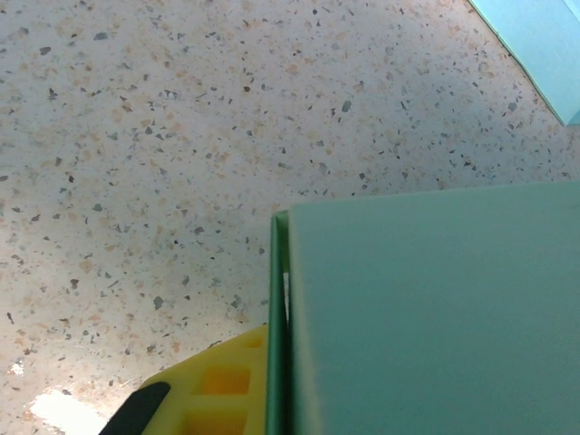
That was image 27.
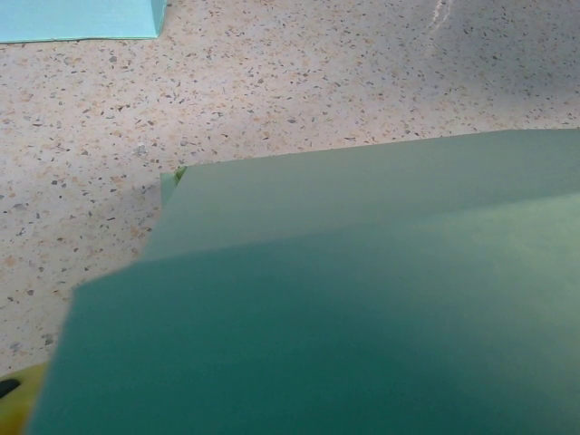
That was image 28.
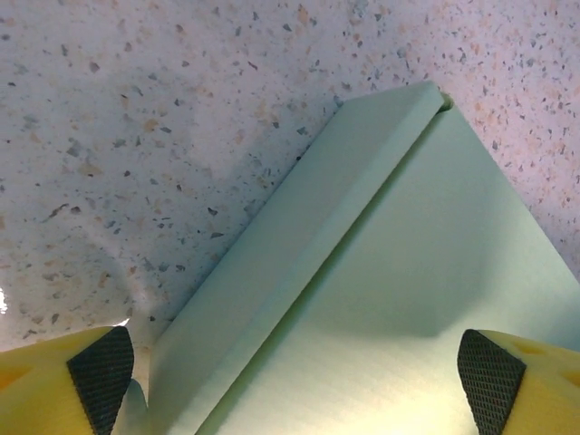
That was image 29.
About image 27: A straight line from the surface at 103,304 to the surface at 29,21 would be 10 cm long.
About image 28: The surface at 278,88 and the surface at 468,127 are 12 cm apart.
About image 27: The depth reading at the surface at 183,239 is 13 cm.
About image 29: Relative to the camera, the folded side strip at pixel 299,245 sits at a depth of 8 cm.
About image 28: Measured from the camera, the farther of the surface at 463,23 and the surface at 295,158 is the surface at 463,23.
